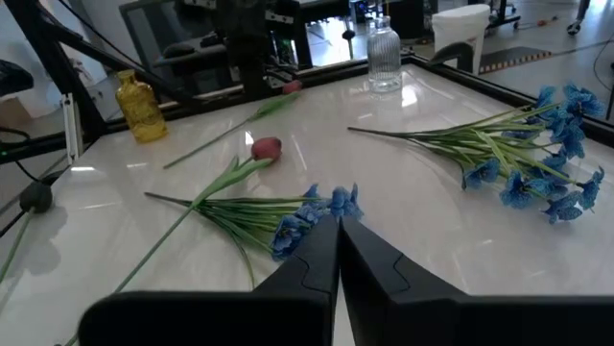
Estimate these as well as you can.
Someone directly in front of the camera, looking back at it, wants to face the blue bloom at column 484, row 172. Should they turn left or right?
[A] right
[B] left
[B]
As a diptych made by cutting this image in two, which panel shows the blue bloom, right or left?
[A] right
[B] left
[A]
